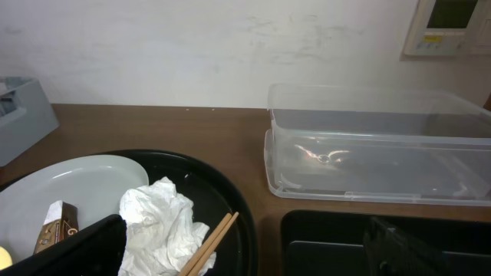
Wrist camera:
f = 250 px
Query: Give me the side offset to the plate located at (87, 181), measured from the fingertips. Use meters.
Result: 0.228 m to the left.
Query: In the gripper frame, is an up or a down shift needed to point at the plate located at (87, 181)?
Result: Down.
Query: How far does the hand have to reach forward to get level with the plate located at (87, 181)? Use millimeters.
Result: Approx. 228 mm.
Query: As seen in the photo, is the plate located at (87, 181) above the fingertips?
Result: Yes.
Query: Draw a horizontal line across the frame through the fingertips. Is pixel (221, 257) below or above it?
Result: Below.
